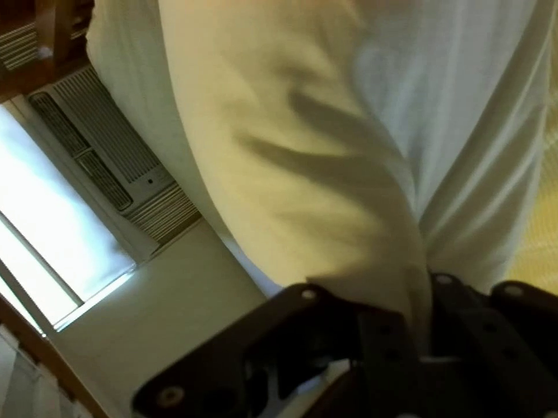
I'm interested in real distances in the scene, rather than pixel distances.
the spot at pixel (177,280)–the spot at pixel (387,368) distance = 1.70 metres
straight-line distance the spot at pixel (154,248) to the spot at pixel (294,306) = 1.64 metres
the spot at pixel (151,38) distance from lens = 0.95 metres
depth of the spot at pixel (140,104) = 1.30 metres
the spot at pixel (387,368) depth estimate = 0.08 metres
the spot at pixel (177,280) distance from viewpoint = 1.71 metres
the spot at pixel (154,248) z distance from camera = 1.68 metres
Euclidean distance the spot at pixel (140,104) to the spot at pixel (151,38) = 0.39 metres
